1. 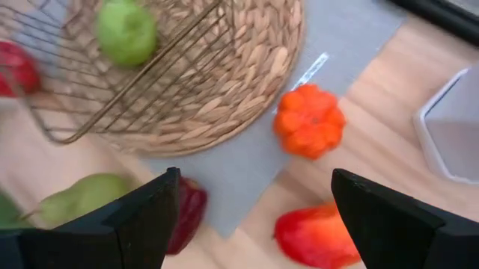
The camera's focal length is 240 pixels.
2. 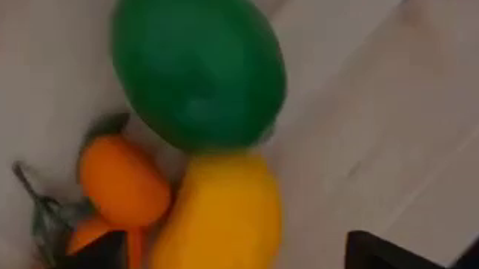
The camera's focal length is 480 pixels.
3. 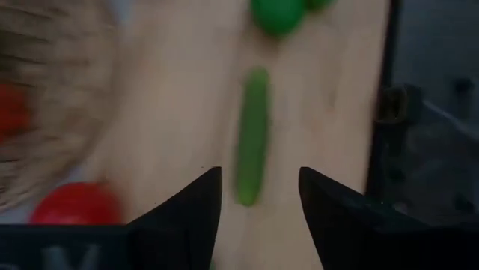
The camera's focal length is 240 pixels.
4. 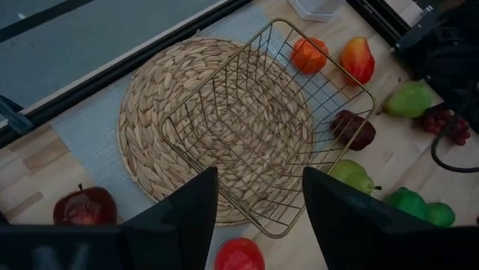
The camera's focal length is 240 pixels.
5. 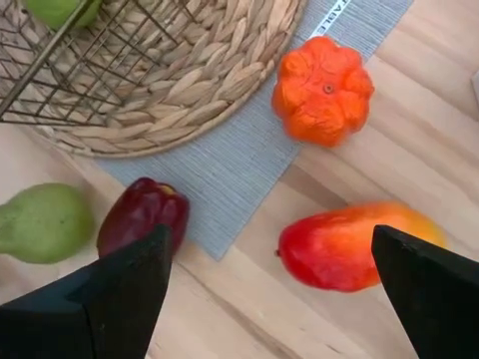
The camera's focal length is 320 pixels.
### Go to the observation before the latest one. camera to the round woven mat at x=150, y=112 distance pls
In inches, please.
Roughly 17.4 in

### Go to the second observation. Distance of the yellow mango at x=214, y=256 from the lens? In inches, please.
Roughly 8.8 in

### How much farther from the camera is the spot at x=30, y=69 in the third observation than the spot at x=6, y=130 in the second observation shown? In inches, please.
2.0 in

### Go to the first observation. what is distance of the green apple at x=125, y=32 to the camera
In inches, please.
Roughly 11.1 in

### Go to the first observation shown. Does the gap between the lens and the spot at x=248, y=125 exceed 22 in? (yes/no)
No

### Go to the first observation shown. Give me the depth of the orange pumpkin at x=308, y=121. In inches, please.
Roughly 9.6 in

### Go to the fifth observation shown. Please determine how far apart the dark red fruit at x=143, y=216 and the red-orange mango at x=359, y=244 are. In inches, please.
Roughly 6.4 in

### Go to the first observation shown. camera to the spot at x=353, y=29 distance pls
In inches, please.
Roughly 12.1 in

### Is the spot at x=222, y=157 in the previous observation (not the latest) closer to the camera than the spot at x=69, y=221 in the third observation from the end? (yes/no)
No

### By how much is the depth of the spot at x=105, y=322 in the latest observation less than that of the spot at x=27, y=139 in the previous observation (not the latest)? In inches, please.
13.2 in

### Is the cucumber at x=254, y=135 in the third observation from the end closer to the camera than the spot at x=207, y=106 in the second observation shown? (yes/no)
No

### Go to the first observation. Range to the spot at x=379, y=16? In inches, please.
Roughly 12.0 in

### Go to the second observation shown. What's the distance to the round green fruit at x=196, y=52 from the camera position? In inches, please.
Roughly 7.5 in

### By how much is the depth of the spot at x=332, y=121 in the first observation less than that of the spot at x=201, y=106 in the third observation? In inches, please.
2.9 in

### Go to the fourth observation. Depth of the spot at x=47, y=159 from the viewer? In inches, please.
Roughly 15.7 in

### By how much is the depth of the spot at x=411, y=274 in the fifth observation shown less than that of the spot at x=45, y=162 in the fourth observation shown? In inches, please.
12.3 in

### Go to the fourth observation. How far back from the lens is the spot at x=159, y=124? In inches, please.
Roughly 17.4 in

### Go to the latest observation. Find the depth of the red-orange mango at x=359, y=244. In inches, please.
Roughly 8.8 in

